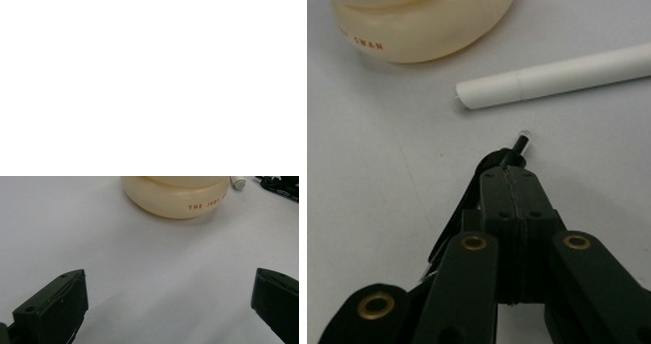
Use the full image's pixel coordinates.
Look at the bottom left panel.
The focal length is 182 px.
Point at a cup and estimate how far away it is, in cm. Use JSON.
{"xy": [174, 194], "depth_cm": 14.2}
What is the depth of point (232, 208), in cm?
18.7
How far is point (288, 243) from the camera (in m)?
0.168
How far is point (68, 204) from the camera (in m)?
0.169
